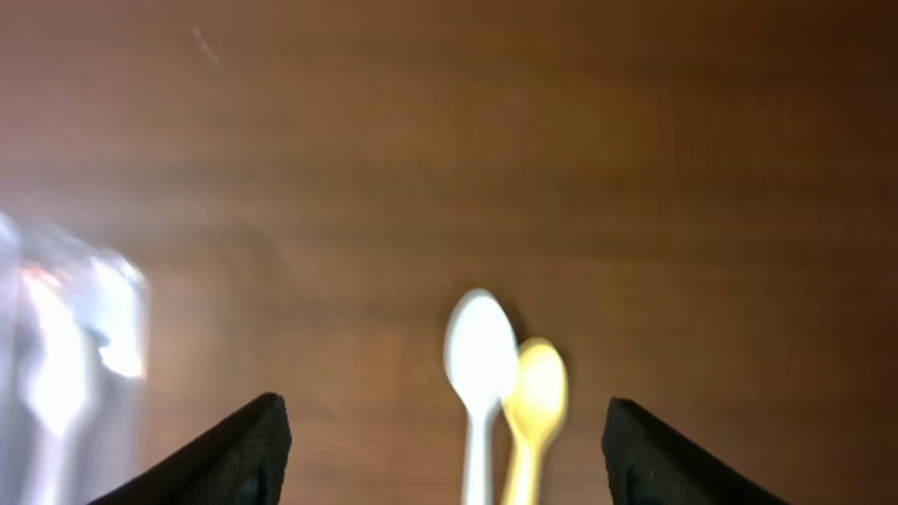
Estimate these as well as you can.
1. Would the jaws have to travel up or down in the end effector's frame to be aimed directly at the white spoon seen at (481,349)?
down
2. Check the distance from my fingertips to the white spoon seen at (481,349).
around 16.6 centimeters
